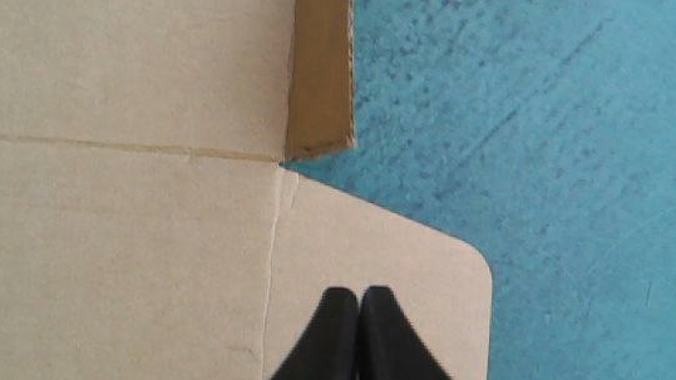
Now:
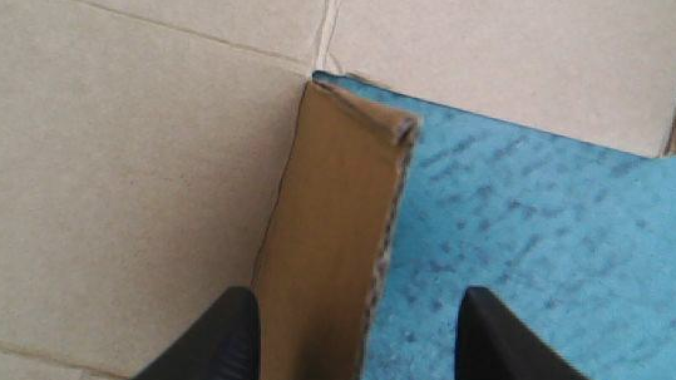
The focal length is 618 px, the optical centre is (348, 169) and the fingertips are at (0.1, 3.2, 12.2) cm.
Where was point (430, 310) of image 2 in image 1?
[406, 80]
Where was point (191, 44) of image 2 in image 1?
out of view
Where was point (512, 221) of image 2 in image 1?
[447, 12]
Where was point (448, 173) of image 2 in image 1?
out of view
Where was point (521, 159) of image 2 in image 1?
out of view
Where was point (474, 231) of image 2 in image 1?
[424, 24]
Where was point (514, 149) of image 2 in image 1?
out of view
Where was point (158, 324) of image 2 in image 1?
[234, 116]
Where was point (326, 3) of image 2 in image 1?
out of view
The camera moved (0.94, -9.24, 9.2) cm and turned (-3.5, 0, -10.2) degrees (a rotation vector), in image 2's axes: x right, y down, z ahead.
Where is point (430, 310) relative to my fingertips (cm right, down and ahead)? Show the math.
Same point in image 1: (406, 80)
Lens distortion: small
Without the rotation = (406, 80) rotated by (3.5, 0, 10.2) degrees = (425, 53)
Parallax in y = 53 - 310 = -257 px
Pixels from centre = 53 - 169 = -116 px
Depth = (focal length * move down - pixels from centre * move ahead) / parallax = (618 * (-9.24) - (-116) * 9.2) / (-257) = (-5710.32 - (-1067.2)) / (-257) = -4643.12 / (-257) = 18.1 cm
Right of the camera = (x - centre x) * depth / focal length = (430 - 348) * 18.1 / 618 = 2.4 cm
Down from the camera = (y - centre y) * depth / focal length = (310 - 169) * 18.1 / 618 = 4.1 cm
From the fingertips = (right, down, depth) - fingertips = (2.4, 4.1, 18.1) - (0.1, 3.2, 12.2) = (2.3, 0.9, 5.9) cm
Is that point where the fingertips would close? no
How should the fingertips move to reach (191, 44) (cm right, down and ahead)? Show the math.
Same point in image 1: out of view, so can't triangulate
Depth: about 17.2 cm
Right of the camera = (x - centre x) * depth / focal length = (191 - 348) * 17.2 / 618 = -4.4 cm
Down from the camera = (y - centre y) * depth / focal length = (44 - 169) * 17.2 / 618 = -3.5 cm
From the fingertips = (right, down, depth) - fingertips = (-4.4, -3.5, 17.2) - (0.1, 3.2, 12.2) = (-4.5, -6.7, 5.0) cm
Is that point where the fingertips would close? no
